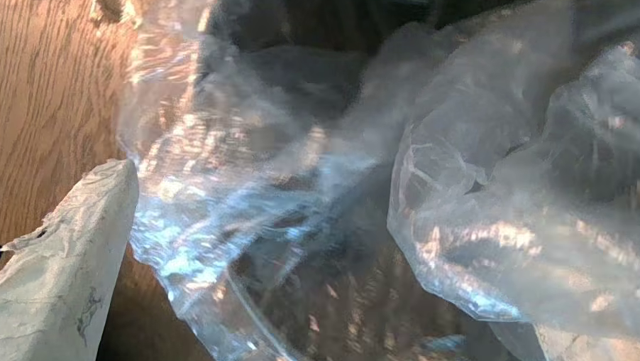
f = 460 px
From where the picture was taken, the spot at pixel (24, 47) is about 0.55 m away.
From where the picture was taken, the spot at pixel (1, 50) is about 0.56 m away.
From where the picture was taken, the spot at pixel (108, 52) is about 0.52 m away.
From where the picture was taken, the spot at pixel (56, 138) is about 0.55 m away.
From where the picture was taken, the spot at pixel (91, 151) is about 0.54 m away.
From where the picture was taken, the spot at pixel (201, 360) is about 0.54 m away.
